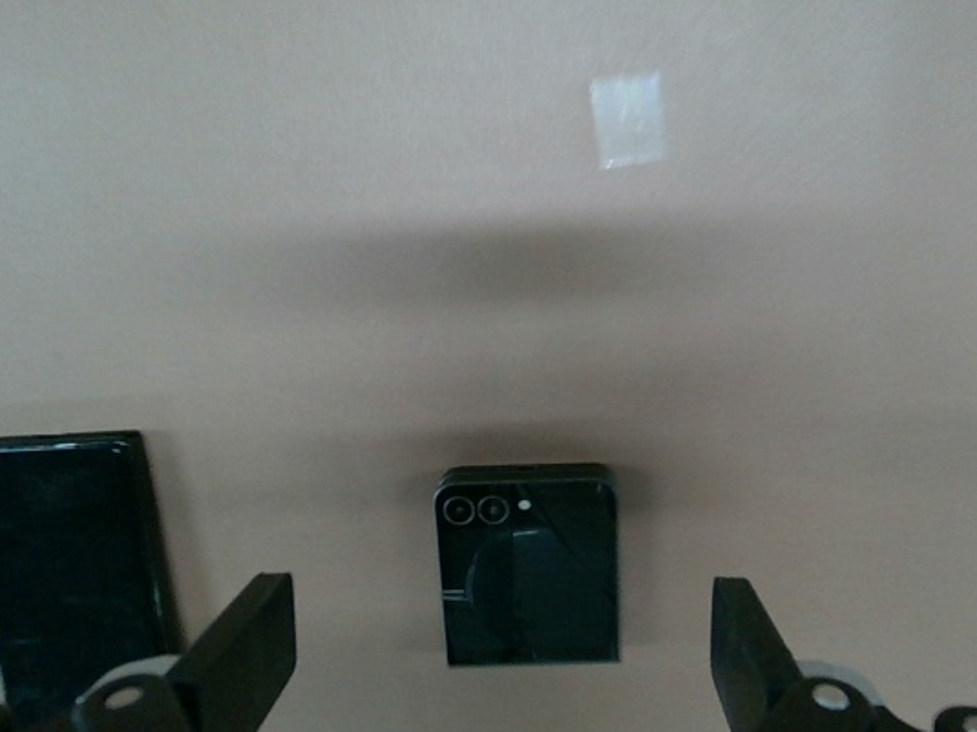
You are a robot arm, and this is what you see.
From this photo, how wide is the black flip phone near (528, 564)? Around 6.9 centimetres
I'd like the distance from the camera to the slab phone near (61, 564). Around 28.3 centimetres
If I'm looking through this camera, how far away is the black flip phone near (528, 564)? Around 27.3 centimetres
